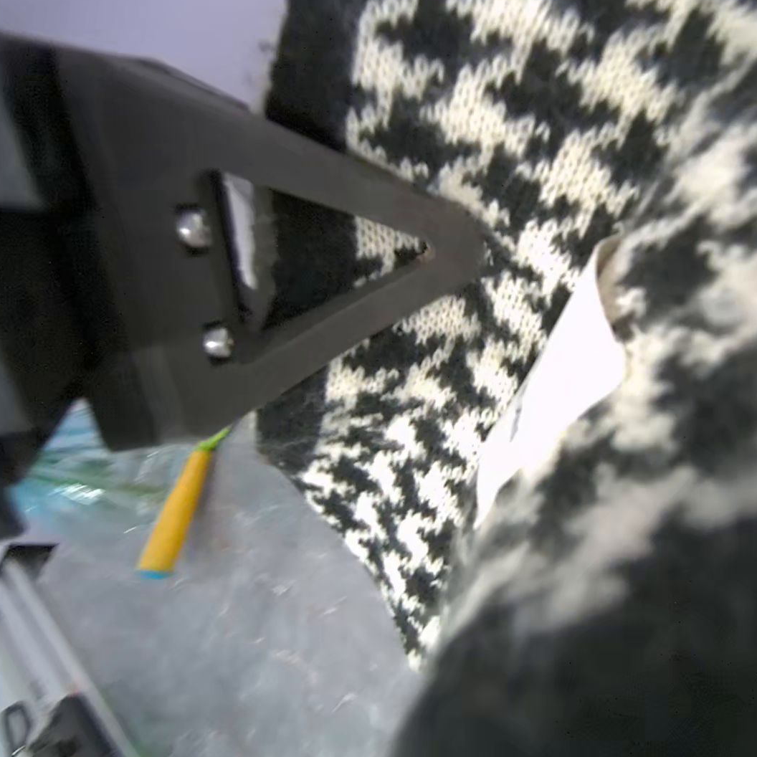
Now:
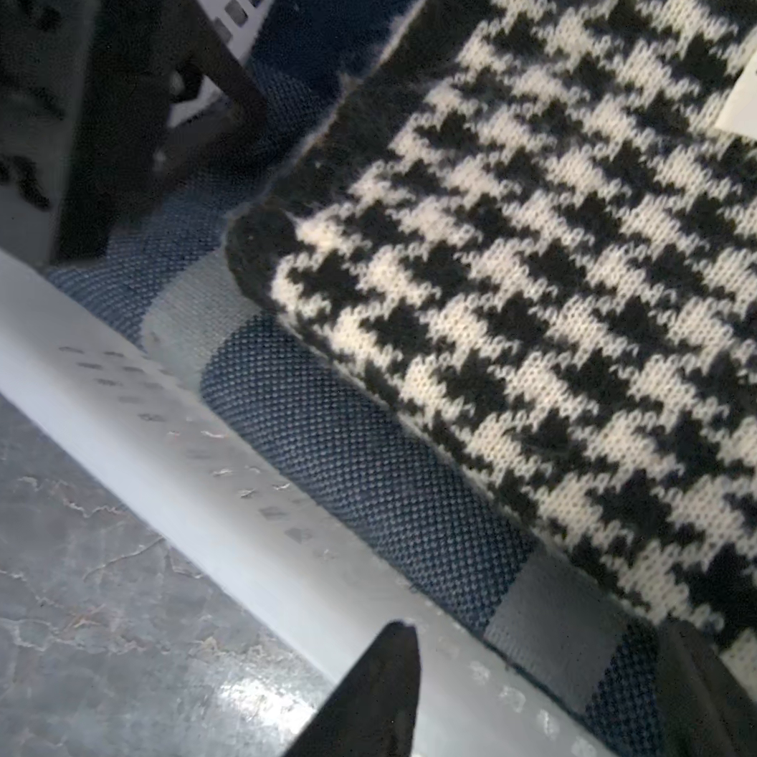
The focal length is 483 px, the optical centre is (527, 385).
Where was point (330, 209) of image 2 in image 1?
moved
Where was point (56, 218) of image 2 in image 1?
moved
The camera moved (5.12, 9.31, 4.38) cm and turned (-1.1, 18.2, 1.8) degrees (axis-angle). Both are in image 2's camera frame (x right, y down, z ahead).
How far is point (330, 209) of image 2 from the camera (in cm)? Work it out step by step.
Same point in image 1: it moved, so can't triangulate
Estimated depth: about 13.4 cm
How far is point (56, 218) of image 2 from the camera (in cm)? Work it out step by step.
Same point in image 1: it moved, so can't triangulate
Estimated depth: about 9.4 cm
